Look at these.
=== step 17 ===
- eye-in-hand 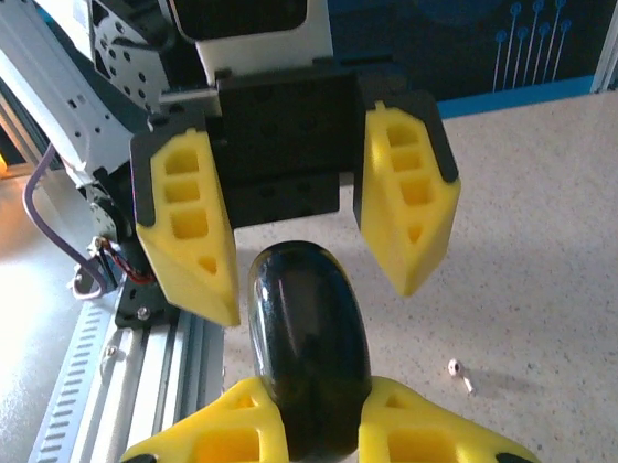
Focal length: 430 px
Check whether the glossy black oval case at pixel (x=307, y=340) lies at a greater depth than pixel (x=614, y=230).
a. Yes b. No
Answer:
b.
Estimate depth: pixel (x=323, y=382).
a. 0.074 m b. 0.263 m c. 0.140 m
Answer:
a.
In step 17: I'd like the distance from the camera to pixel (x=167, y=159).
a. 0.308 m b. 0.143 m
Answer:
b.
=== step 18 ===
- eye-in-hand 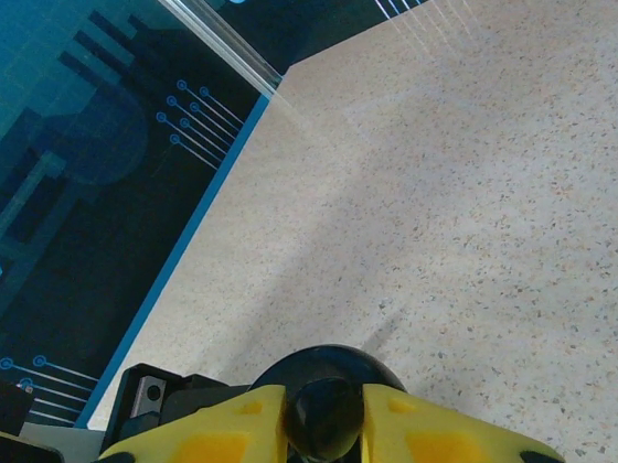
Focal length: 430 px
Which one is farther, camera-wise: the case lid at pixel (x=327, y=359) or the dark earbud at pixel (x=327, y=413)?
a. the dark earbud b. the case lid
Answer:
b.
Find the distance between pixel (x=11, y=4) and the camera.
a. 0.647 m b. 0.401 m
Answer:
a.
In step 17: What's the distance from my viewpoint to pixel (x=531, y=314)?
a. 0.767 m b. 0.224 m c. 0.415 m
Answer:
c.
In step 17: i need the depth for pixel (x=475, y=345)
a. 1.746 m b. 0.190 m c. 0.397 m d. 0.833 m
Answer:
c.
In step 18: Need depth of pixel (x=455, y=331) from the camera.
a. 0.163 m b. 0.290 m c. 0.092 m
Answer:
b.
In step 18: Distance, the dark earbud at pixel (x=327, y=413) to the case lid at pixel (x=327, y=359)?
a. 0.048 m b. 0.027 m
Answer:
b.
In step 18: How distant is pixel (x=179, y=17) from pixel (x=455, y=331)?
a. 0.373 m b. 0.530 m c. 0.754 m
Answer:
c.
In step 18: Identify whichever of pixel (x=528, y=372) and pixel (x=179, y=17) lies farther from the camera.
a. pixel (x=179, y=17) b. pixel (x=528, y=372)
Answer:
a.
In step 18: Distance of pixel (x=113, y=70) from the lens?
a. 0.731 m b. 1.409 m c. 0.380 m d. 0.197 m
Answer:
a.
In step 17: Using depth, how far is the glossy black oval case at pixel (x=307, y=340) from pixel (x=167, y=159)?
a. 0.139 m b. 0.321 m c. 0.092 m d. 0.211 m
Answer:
c.
